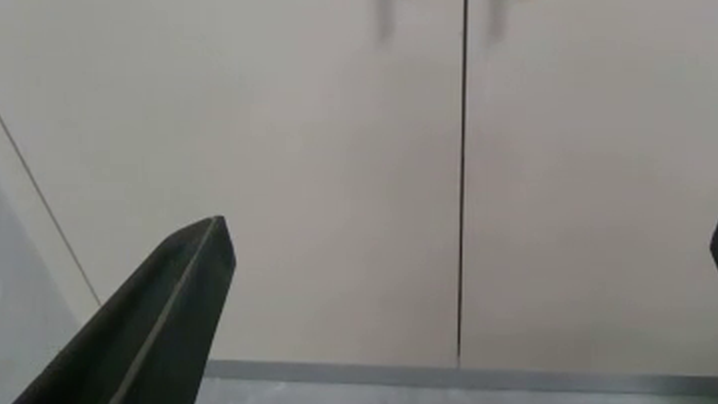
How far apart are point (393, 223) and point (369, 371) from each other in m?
0.343

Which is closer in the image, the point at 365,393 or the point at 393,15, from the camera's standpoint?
the point at 393,15

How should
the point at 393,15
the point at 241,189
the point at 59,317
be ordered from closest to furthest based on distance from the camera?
the point at 393,15, the point at 241,189, the point at 59,317

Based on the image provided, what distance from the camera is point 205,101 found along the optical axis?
0.572 metres

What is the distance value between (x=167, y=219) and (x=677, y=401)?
689 millimetres

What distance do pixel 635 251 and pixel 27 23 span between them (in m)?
0.558

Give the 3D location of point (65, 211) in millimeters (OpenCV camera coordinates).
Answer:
(-291, 11, 686)

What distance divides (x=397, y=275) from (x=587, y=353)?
0.800 ft

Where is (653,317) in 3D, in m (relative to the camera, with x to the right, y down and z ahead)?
(0.314, 0.122, 0.664)

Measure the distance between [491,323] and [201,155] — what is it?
0.347 meters

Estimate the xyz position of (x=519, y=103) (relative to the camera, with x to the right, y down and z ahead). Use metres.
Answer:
(0.129, -0.079, 0.525)

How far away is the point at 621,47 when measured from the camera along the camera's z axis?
483 millimetres

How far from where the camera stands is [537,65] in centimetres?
50.2

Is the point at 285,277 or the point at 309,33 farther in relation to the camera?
the point at 285,277

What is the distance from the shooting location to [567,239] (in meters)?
0.611

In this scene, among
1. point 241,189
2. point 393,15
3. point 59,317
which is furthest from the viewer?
point 59,317

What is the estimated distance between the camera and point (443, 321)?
71.2cm

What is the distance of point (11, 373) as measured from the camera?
2.286ft

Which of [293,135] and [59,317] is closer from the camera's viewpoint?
[293,135]

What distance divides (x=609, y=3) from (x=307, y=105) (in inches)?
9.75

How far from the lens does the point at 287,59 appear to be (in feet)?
1.751

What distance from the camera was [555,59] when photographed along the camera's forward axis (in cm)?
49.7

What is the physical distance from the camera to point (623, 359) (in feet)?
2.342
